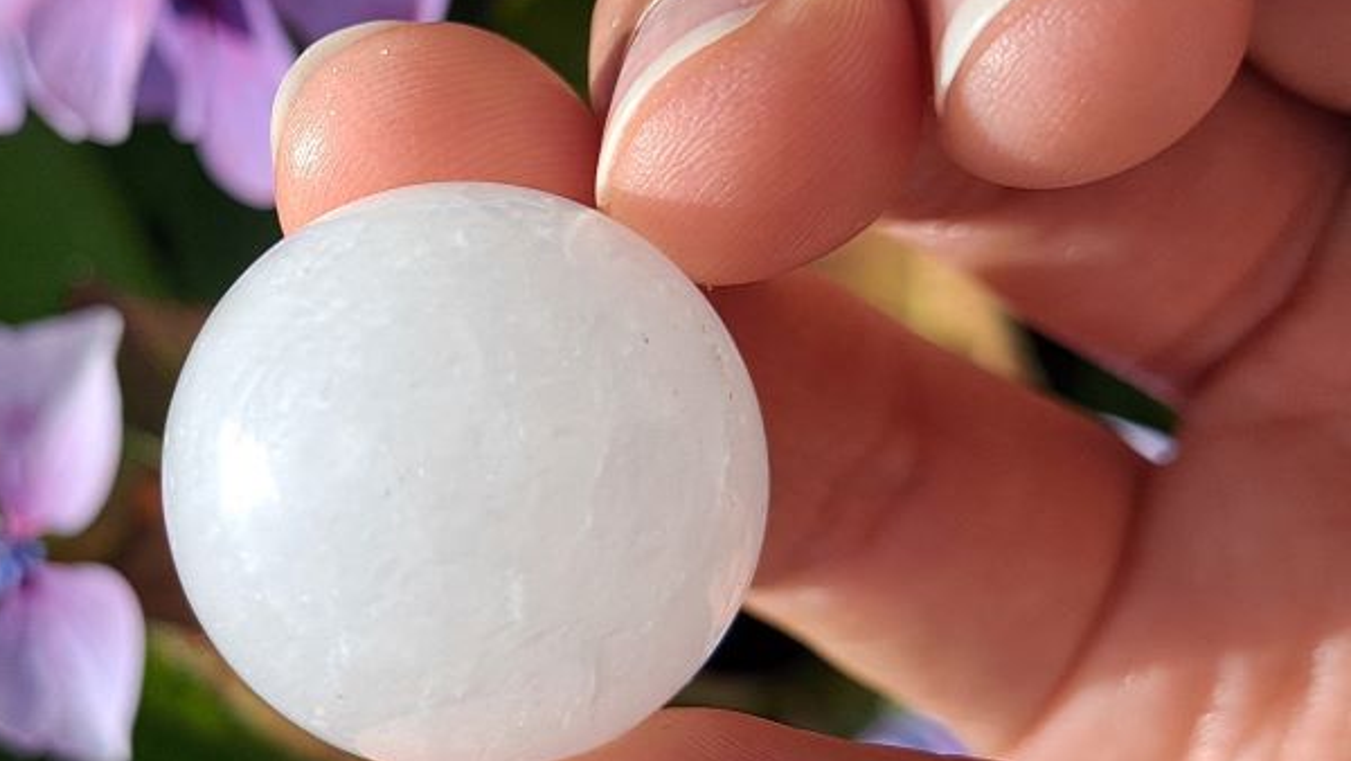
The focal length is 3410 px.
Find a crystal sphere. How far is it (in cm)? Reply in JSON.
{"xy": [464, 478], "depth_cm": 18.0}
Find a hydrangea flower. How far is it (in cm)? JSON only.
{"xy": [3, 563], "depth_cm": 24.9}
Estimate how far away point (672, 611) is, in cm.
18.2
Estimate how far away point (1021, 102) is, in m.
0.188
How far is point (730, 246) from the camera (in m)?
0.194
